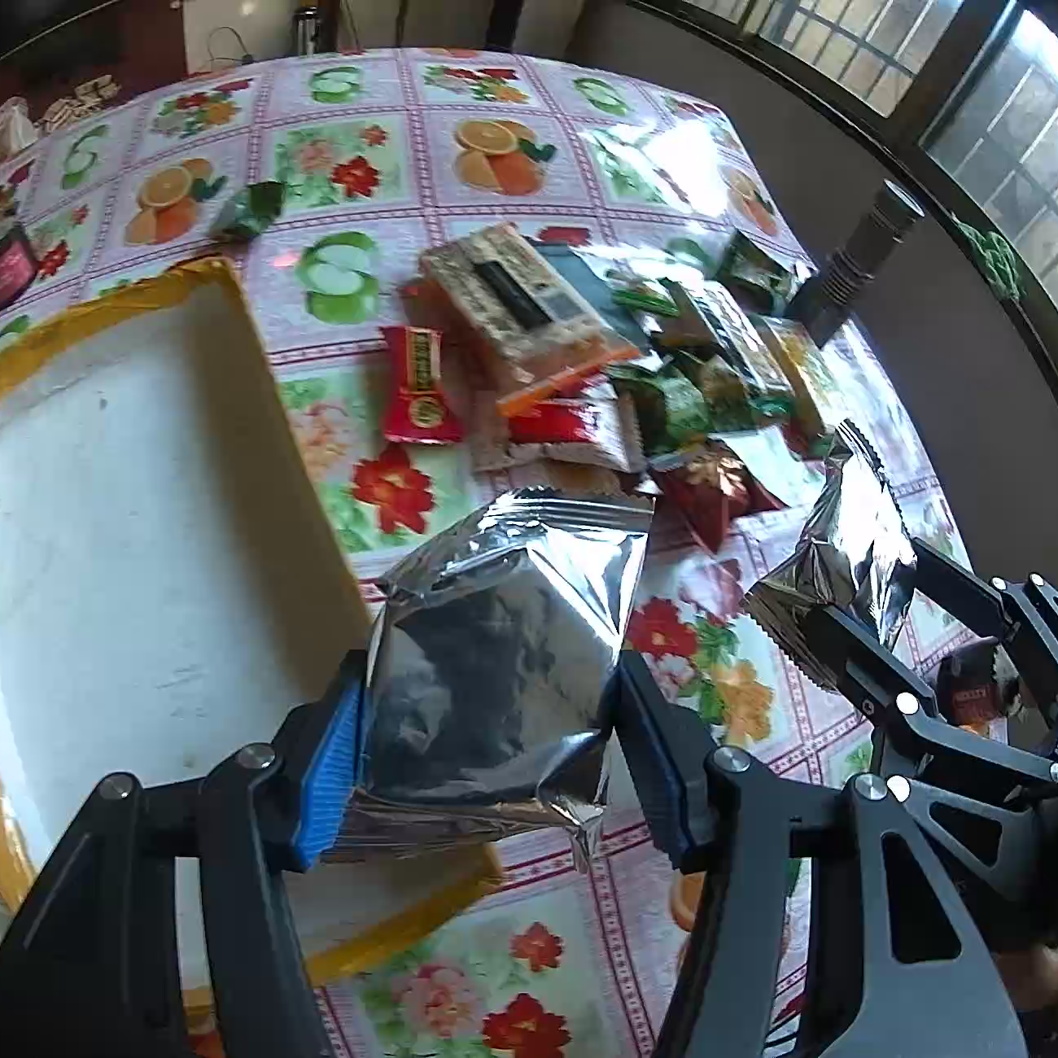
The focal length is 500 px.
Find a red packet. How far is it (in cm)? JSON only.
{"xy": [416, 417], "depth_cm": 20.7}
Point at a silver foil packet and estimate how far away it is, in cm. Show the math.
Location: (502, 622)
Edges: (369, 660), (601, 697)
Size in pixels = √((601 − 369)² + (697 − 660)²) = 235 px
True size ≈ 4.9 cm
Distance from the camera = focal length × true size ÷ size in pixels = 500 × 4.9 ÷ 235 = 10.4 cm
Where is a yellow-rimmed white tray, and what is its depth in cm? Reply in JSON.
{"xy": [136, 585], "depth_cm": 16.6}
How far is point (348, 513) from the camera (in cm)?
19.6
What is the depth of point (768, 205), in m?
0.352
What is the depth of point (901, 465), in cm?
27.8
